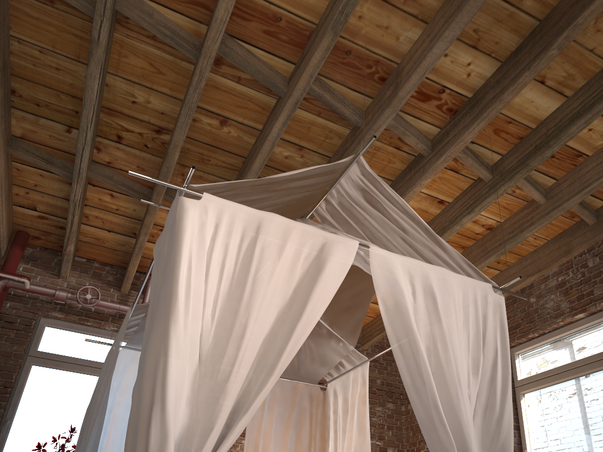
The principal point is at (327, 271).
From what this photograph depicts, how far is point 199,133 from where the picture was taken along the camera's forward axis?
3918mm

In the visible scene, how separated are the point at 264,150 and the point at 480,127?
1.49 m

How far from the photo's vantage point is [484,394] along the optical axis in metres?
2.56

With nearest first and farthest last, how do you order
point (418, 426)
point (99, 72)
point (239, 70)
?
point (99, 72) < point (239, 70) < point (418, 426)

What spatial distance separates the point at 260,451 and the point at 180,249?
2592 mm

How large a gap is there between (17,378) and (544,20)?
5127mm

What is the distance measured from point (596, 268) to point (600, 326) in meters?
0.49

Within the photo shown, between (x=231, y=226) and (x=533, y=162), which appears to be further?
(x=533, y=162)

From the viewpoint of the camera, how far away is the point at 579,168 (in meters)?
4.08

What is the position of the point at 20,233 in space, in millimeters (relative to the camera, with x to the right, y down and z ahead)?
(-2971, -364, 5032)

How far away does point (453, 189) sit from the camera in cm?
439

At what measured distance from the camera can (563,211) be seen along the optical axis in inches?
164

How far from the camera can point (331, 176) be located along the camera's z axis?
2.93 metres

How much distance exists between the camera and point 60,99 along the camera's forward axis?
368 cm

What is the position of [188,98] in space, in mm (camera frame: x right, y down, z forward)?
(-889, -1100, 3313)

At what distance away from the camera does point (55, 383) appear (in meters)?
4.93

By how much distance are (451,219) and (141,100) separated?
103 inches

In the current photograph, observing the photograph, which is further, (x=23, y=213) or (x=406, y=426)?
(x=406, y=426)

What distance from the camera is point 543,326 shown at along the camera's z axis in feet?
15.8

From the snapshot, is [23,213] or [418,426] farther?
[418,426]

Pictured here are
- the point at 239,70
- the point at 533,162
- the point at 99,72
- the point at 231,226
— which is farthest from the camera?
the point at 533,162

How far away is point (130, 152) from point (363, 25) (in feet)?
6.85

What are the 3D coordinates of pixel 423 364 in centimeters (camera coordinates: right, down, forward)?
(44, 43, 239)
